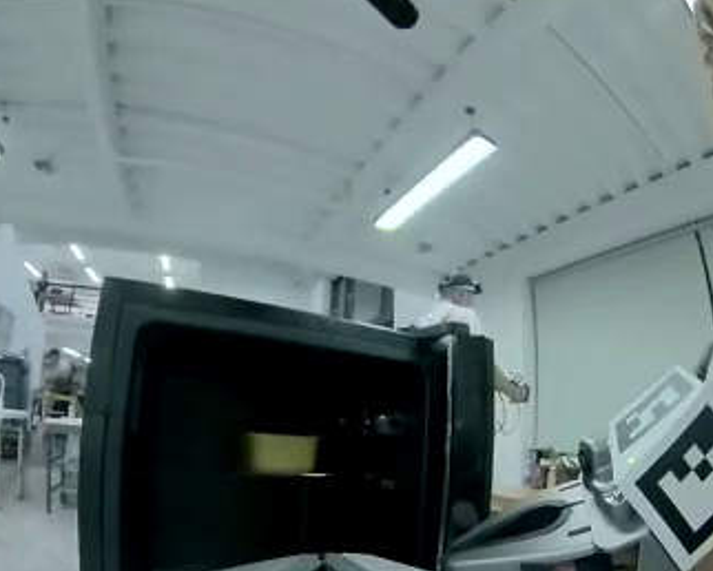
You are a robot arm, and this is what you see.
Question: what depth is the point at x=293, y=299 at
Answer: About 502.3 cm

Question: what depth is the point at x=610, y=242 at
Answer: About 276.1 cm

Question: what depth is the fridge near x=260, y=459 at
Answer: About 39.2 cm

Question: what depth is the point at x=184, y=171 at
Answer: About 268.0 cm

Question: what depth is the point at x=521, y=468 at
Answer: About 288.3 cm

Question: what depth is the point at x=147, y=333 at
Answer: About 26.0 cm

